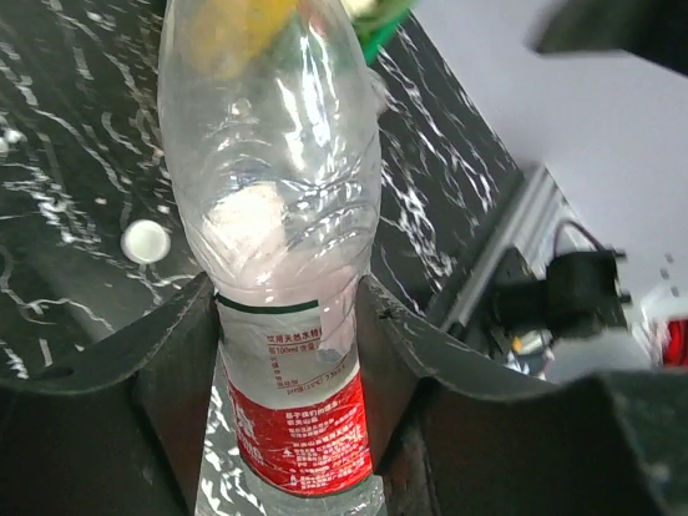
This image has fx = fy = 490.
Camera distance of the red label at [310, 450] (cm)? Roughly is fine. 15 cm
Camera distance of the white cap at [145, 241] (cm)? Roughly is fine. 37 cm
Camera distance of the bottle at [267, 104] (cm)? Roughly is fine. 11 cm
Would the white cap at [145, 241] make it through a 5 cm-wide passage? yes
